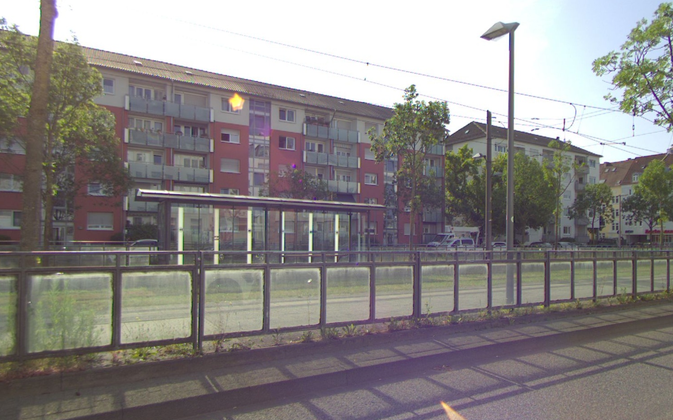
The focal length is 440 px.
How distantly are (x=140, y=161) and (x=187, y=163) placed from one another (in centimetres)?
434

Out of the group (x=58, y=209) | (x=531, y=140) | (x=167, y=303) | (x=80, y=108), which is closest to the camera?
(x=167, y=303)

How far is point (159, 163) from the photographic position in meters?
37.2

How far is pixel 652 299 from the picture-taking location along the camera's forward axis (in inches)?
345

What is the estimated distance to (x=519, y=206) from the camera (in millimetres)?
44335

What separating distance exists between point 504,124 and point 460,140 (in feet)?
192

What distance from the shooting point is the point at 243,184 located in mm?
41244

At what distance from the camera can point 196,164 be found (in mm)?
40332

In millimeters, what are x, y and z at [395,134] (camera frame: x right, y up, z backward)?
(2517, 3094, -19071)

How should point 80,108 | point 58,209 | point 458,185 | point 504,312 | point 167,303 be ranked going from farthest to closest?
point 458,185, point 58,209, point 80,108, point 167,303, point 504,312

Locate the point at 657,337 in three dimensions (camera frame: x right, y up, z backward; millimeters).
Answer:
(4681, -1781, -6356)

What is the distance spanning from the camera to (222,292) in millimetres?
10597

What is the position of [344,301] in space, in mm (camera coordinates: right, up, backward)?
(124, -1405, -6968)

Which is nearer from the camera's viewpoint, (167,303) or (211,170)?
(167,303)

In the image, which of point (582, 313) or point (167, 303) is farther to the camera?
point (167, 303)

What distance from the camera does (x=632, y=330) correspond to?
6818mm

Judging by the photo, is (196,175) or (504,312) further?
(196,175)

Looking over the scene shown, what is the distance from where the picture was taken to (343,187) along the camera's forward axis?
46.9 meters

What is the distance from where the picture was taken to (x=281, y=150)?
143ft

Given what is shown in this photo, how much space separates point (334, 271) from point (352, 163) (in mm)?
32626

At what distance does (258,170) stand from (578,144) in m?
58.4

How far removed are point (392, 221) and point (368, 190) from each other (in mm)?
4938

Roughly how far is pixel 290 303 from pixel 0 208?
3454 cm
